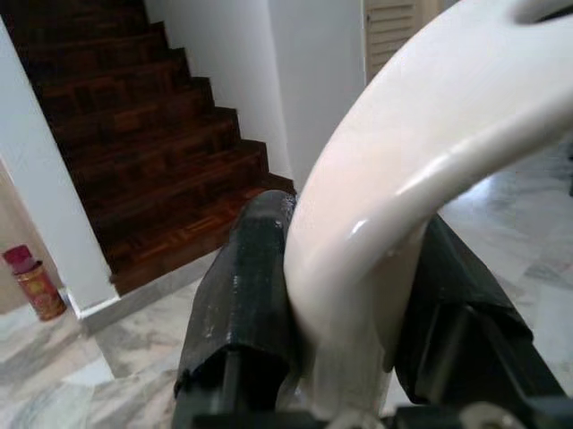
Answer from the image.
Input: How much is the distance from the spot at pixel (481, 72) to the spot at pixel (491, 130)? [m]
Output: That's roughly 0.011 metres.
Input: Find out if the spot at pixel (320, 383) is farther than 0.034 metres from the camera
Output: Yes
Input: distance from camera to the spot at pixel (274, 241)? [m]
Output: 0.070 metres from the camera.
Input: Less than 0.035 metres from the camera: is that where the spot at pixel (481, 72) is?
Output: No
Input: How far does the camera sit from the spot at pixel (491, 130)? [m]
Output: The spot at pixel (491, 130) sits about 0.062 metres away.
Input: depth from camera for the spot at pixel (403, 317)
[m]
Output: Around 0.072 metres.
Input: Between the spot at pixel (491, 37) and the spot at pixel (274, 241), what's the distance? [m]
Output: Roughly 0.053 metres in a straight line.
